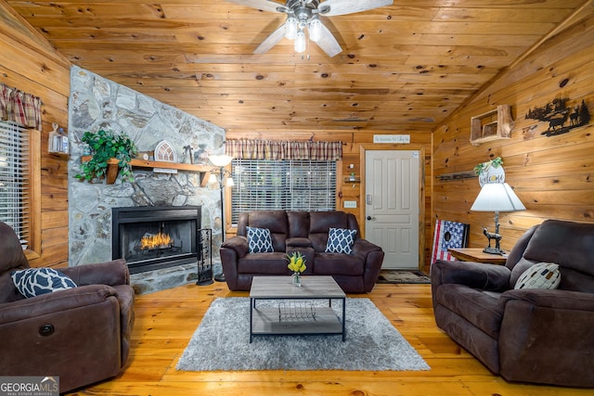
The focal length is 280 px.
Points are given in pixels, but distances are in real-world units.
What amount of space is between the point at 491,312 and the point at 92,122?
4.17 metres

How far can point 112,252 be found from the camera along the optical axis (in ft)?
11.2

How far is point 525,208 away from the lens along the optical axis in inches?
116

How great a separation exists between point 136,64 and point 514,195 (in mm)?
4194

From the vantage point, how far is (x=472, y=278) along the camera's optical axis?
251 cm

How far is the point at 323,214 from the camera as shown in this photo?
4426 mm

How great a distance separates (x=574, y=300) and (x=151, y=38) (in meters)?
3.93

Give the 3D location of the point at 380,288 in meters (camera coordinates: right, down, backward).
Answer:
(1.11, 1.22, -3.82)

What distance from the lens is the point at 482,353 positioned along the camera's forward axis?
2.01 meters

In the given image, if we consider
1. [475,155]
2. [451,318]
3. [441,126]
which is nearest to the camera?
[451,318]

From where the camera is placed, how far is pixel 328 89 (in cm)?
366

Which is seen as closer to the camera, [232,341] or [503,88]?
[232,341]

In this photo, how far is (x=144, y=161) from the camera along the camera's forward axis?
3484 mm

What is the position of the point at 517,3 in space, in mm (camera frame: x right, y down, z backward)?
(1879, -1662, -2430)

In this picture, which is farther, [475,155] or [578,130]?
[475,155]

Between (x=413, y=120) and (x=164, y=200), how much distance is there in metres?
3.89

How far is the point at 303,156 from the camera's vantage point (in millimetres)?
4754

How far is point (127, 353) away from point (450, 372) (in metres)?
2.30

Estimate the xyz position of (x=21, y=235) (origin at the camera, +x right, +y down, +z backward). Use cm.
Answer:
(-255, 34, -264)

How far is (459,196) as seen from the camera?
4.04 meters

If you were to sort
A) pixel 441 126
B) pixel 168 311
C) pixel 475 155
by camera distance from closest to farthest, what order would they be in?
1. pixel 168 311
2. pixel 475 155
3. pixel 441 126

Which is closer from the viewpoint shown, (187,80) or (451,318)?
(451,318)

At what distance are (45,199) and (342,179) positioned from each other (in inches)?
152
